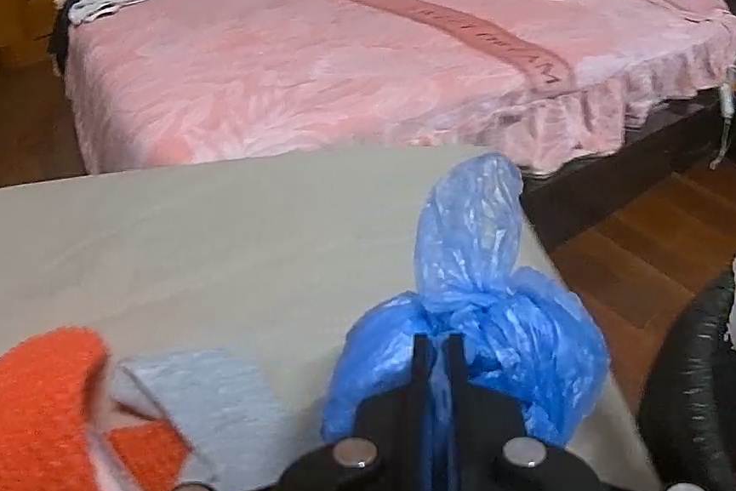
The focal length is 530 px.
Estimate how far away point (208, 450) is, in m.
0.201
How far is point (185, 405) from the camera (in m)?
0.216
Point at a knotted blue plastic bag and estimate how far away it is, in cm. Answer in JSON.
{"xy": [534, 344], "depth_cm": 14.4}
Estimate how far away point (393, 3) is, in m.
1.129
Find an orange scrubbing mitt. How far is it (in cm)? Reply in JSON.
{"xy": [24, 482], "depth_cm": 14.1}
